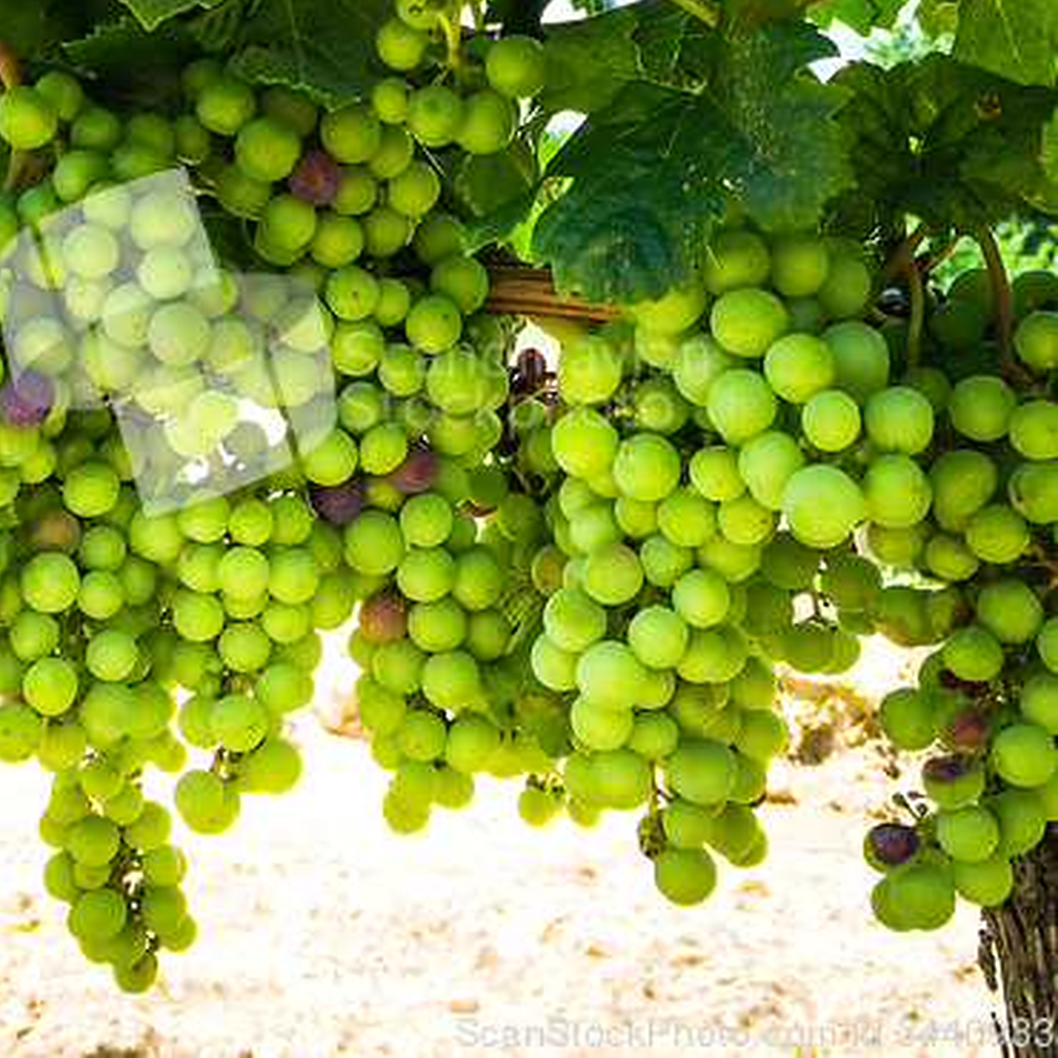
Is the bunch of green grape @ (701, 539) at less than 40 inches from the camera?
Yes.
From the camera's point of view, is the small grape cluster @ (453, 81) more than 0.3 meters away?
Yes.
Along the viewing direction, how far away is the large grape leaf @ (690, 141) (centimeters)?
46.4 centimeters.
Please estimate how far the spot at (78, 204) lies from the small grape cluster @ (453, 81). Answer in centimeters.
10.2 centimeters.
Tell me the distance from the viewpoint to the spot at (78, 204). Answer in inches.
18.8 inches.
